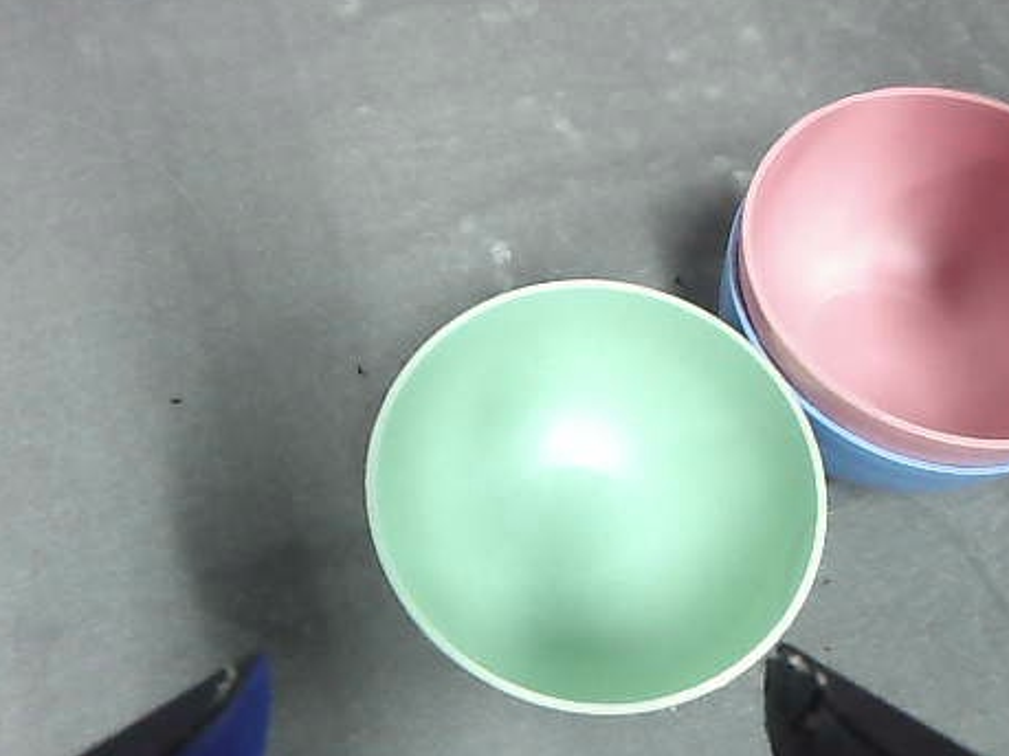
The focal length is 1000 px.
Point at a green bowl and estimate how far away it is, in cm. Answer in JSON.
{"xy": [599, 491], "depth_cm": 39.2}
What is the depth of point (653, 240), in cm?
44.8
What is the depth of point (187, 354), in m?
0.408
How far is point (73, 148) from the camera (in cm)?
43.9
